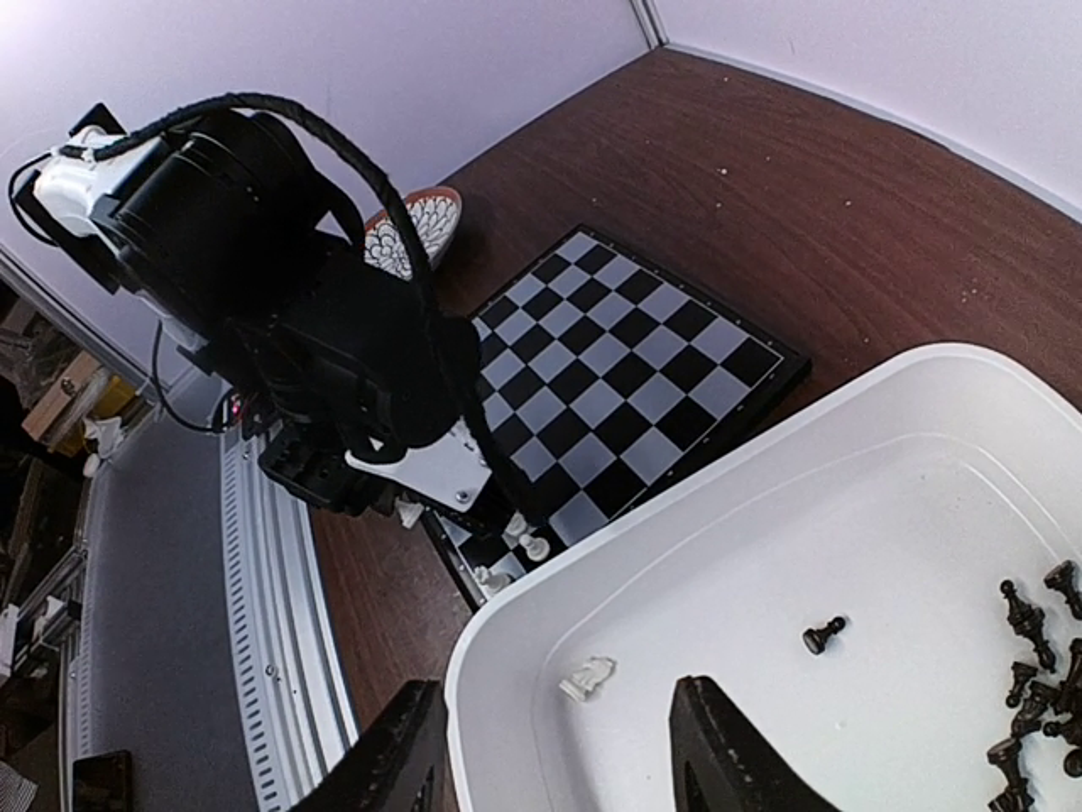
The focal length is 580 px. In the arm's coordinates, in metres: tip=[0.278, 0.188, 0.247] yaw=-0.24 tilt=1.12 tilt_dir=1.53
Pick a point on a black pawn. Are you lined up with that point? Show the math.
Black pawn: pixel (817, 638)
Spot straight below the gripper: (726, 749)
Offset right in the image ≈ 0.058 m
Offset up in the image ≈ 0.050 m
Image right, in the arm's axes = (cos(yaw), sin(yaw)) = (cos(-0.24), sin(-0.24)) = (0.971, -0.238)
Image up, in the arm's axes = (-sin(yaw), cos(yaw)) = (0.238, 0.971)
Move = offset right × image right + offset up × image up = 0.058 × (0.971, -0.238) + 0.050 × (0.238, 0.971) = (0.068, 0.035) m
Target = tip + move = (0.278, 0.188) + (0.068, 0.035) = (0.346, 0.223) m
Distance to move = √(0.068² + 0.035²) = 0.076 m
Lined up (within 0.02 m)? 0.076 ≥ 0.02, so no
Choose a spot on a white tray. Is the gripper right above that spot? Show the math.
White tray: pixel (925, 486)
Spot straight below the gripper: (726, 749)
Offset right in the image ≈ 0.143 m
Offset up in the image ≈ 0.123 m
Image right, in the arm's axes = (cos(yaw), sin(yaw)) = (cos(-0.24), sin(-0.24)) = (0.971, -0.238)
Image up, in the arm's axes = (-sin(yaw), cos(yaw)) = (0.238, 0.971)
Move = offset right × image right + offset up × image up = 0.143 × (0.971, -0.238) + 0.123 × (0.238, 0.971) = (0.168, 0.085) m
Target = tip + move = (0.278, 0.188) + (0.168, 0.085) = (0.446, 0.273) m
Distance to move = √(0.168² + 0.085²) = 0.188 m
Lined up (within 0.02 m)? 0.188 ≥ 0.02, so no
